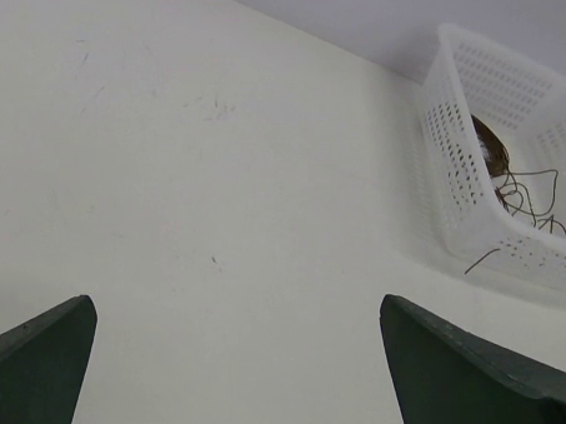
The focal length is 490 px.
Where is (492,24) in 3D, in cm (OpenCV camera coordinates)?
(28.5, -25.5, 71.4)

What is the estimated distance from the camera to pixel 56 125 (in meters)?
0.446

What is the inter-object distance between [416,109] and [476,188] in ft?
0.830

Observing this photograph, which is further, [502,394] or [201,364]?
[201,364]

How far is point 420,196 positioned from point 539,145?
27.4 centimetres

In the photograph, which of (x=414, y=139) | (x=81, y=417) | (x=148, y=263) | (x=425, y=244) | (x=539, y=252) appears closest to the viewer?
(x=81, y=417)

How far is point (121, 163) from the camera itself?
1.487ft

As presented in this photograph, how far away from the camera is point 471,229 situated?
0.528 meters

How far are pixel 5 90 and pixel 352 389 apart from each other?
1.367ft

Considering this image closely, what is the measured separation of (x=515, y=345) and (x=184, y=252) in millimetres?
372

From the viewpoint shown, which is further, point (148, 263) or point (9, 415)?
point (148, 263)

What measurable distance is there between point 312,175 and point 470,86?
0.339 meters

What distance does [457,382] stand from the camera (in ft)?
0.324

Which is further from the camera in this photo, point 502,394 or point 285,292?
point 285,292

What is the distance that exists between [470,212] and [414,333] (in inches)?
16.90

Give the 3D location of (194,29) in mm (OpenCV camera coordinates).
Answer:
(-112, -227, 623)

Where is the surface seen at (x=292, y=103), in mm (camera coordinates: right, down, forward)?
(11, -133, 620)

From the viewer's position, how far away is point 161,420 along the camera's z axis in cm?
33.4

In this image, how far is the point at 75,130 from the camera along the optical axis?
0.452m

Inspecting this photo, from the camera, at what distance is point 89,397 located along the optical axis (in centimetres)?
32.2

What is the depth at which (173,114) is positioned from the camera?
51.9 centimetres

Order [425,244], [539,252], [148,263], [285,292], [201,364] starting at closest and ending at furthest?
[201,364]
[148,263]
[285,292]
[539,252]
[425,244]

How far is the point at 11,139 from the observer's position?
41.6 centimetres
